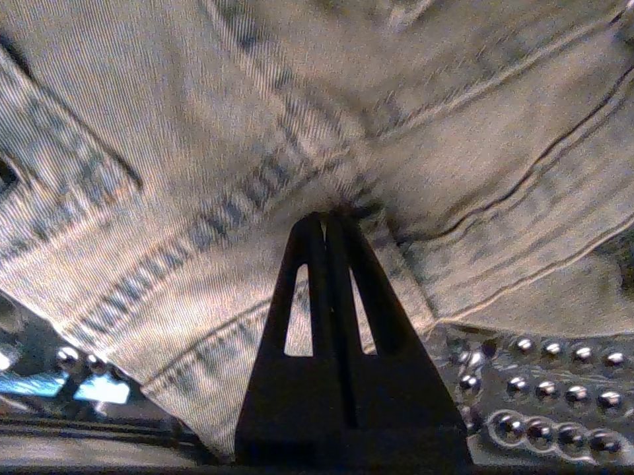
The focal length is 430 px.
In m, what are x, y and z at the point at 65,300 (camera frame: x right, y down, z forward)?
(-0.081, 0.020, 0.130)

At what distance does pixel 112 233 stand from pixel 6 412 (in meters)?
0.10

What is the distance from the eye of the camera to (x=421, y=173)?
13.4 centimetres

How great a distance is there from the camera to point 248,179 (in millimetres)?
128

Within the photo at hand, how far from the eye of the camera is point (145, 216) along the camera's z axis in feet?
0.41

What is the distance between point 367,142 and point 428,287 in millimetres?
56

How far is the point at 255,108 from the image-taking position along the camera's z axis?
0.12 metres

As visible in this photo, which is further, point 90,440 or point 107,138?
point 90,440

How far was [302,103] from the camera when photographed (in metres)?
0.12

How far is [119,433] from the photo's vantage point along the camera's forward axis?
0.542ft

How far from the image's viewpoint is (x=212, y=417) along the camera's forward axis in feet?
0.51

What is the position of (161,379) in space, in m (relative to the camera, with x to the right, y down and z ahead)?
(-0.057, 0.052, 0.152)

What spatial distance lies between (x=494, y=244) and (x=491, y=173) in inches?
0.94

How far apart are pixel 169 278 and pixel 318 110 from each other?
0.233 ft

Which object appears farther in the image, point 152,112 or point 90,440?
point 90,440

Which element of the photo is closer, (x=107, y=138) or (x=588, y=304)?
(x=107, y=138)

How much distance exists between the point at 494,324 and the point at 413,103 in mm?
87

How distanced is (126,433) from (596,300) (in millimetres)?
186

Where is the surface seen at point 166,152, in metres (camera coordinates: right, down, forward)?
(-0.044, -0.025, 0.120)

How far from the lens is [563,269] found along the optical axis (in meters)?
0.15

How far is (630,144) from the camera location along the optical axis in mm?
143
